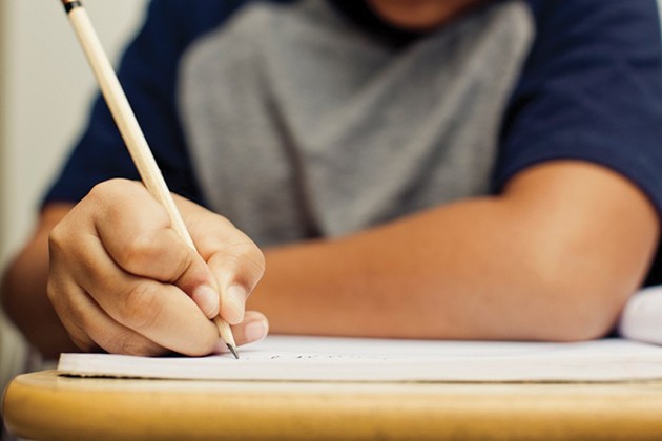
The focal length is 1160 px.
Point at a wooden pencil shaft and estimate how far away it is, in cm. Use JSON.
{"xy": [125, 119], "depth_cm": 42.7}
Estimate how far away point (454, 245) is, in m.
0.580
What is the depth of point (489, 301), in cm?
55.8
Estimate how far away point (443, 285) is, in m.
0.569
